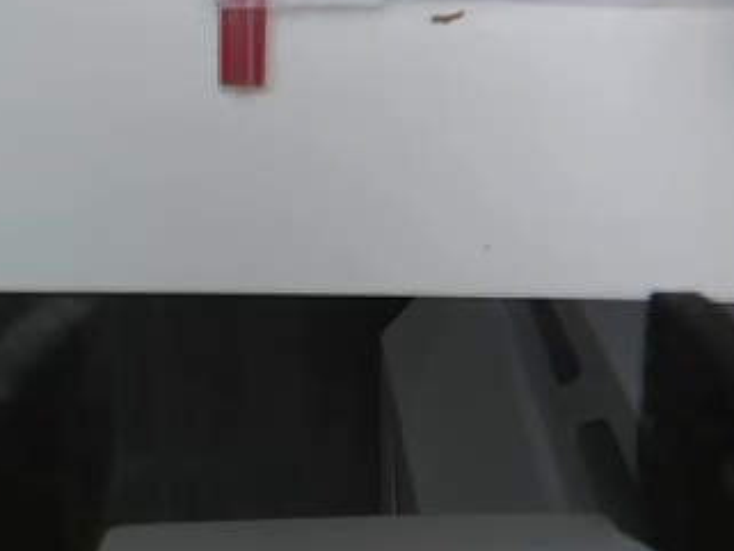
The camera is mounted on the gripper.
1. Quick sanity check: the surface at <177, 462> more than 20 in out from the camera? Answer yes or no.
yes
2. How long would a straight line from the surface at <373, 266> to the surface at <177, 462> be?
31.1 in
3. The surface at <325, 444> is how far from the camera?
39.2 in
4. Along the viewing direction, how far away is the surface at <373, 266>?
10.1 in
5. Camera-to-surface at <515, 117> range?
9.7 in
6. Please tell me the depth of the surface at <433, 270> as seen from the camera.
10.1 in
7. Quick one: depth of the surface at <120, 170>?
9.9 in
8. Range to the surface at <444, 28>?
9.4 in
